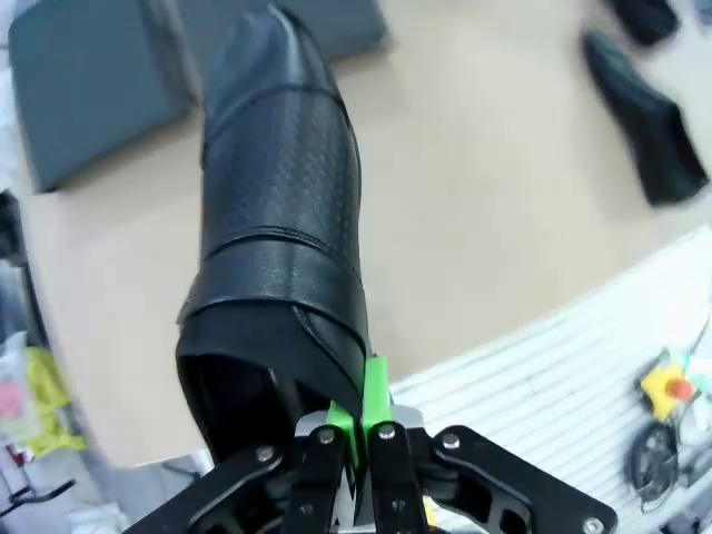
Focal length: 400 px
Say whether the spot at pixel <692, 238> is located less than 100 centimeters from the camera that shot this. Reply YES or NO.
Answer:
YES
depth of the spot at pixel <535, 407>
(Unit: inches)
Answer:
Maybe 22.6 inches.
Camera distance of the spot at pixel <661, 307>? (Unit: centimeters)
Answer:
Estimated at 58.6 centimeters.
